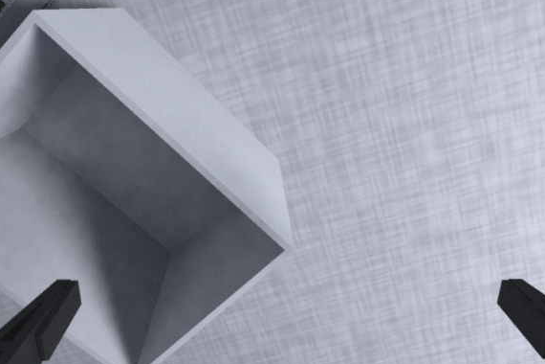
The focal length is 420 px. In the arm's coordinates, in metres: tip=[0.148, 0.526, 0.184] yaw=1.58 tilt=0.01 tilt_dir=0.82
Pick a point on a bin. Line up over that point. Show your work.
Bin: pixel (111, 185)
Spot straight below the gripper: (270, 151)
Gap right in the picture ≈ -0.082 m
Gap up in the picture ≈ -0.017 m
Picture right, in the arm's axes = (cos(yaw), sin(yaw)) = (cos(1.58), sin(1.58)) = (-0.009, 1.000)
Picture up, in the arm's axes = (-sin(yaw), cos(yaw)) = (-1.000, -0.009)
Move = gap right × picture right + gap up × picture up = -0.082 × (-0.009, 1.000) + (-0.017) × (-1.000, -0.009) = (0.018, -0.082) m
Target = tip + move = (0.148, 0.526) + (0.018, -0.082) = (0.166, 0.444) m
Length of the move = √(0.018² + (-0.082)²) = 0.084 m
Lined up to begin with (within 0.02 m)? 0.084 ≥ 0.02, so no
